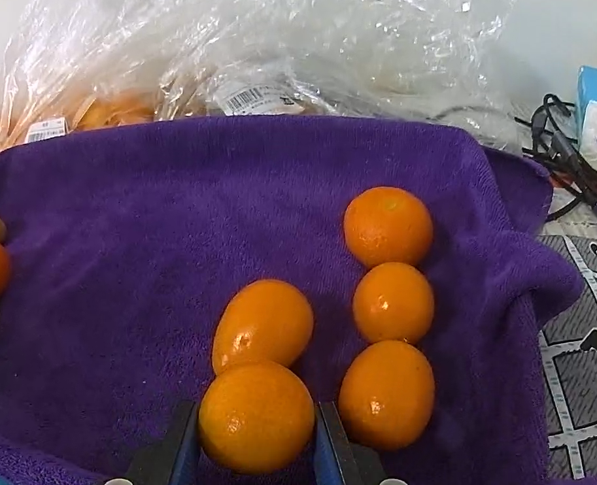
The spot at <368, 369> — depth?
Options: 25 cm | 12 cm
12 cm

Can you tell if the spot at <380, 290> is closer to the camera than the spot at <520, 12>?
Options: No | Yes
Yes

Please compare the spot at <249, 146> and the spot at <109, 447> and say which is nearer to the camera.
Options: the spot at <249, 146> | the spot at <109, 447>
the spot at <109, 447>

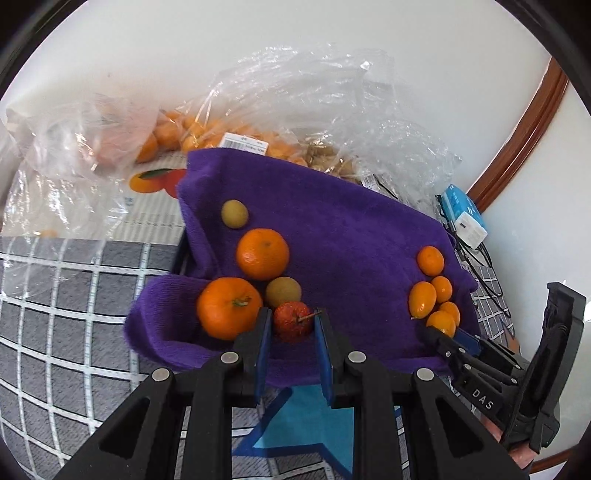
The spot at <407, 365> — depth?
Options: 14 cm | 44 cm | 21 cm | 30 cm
14 cm

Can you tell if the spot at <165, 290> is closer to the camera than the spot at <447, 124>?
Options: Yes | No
Yes

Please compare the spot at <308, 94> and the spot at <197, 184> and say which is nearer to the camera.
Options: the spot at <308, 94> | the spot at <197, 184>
the spot at <197, 184>

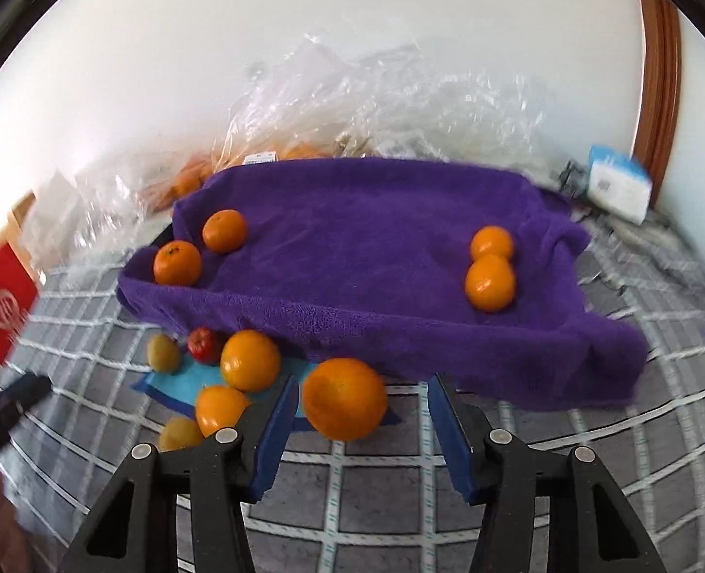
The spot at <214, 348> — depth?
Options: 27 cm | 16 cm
16 cm

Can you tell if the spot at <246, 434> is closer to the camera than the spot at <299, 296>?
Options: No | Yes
Yes

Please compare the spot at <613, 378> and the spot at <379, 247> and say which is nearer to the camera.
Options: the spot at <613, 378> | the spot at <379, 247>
the spot at <613, 378>

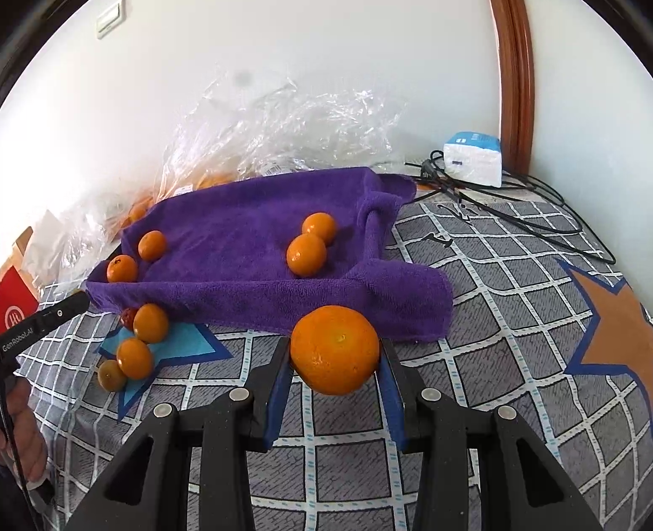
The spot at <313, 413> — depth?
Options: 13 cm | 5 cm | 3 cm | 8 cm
13 cm

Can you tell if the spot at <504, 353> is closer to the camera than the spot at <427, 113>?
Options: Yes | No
Yes

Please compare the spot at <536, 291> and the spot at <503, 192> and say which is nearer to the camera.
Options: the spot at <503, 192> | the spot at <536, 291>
the spot at <536, 291>

